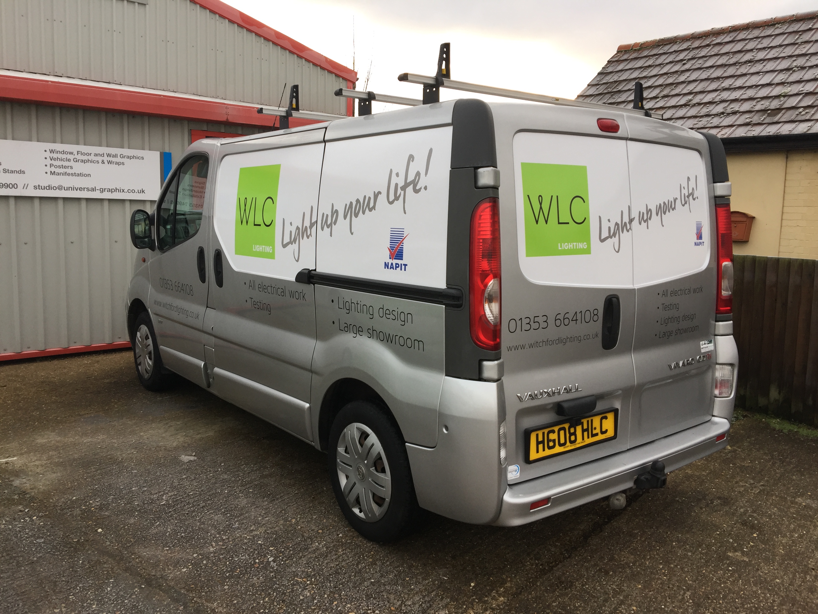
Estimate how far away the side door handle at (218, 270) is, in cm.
403.5
